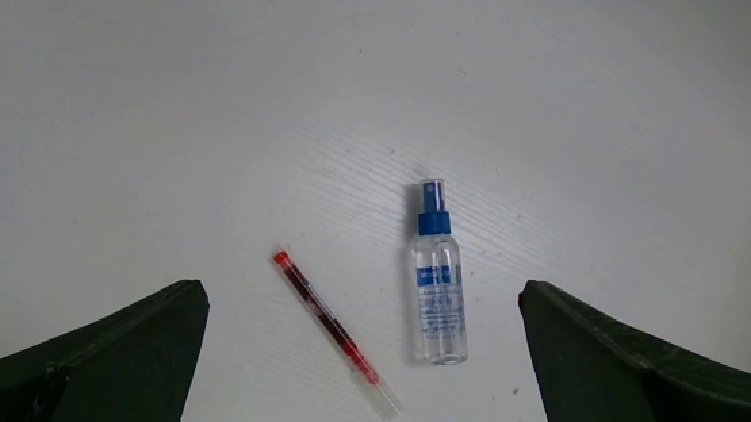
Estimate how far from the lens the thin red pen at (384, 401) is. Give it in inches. Approximately 14.8 in.
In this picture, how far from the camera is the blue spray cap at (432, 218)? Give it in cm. Approximately 37.2 cm.
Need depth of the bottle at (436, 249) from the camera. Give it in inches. Approximately 14.6 in.
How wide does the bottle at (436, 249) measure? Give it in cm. Approximately 3.1 cm.
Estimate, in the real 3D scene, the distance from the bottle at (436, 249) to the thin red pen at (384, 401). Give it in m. Approximately 0.114 m.
